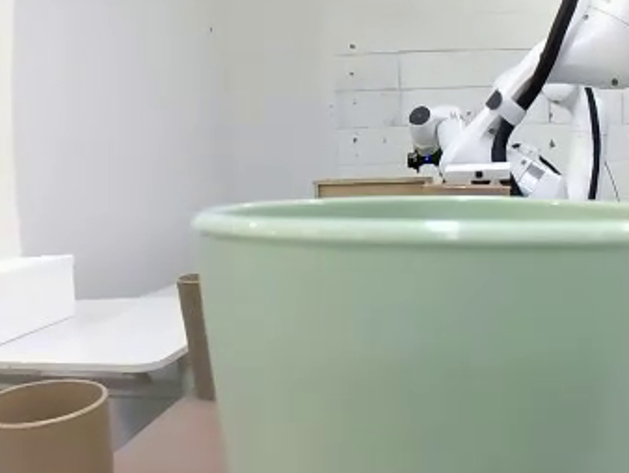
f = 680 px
* **less depth (the point at (369, 28) vs the point at (69, 423)):** the point at (69, 423)
* **viewer distance to the point at (289, 131):** 3.7 metres
* **farther one between the point at (449, 293) and the point at (211, 58):** the point at (211, 58)
* **the point at (347, 110) depth:** 3.7 metres
* **the point at (451, 40) camera range:** 3.5 metres
* **line length the point at (211, 58) to the point at (449, 293):** 3.7 metres
* **the green cup at (458, 416) distance from the point at (451, 40):** 3.7 metres
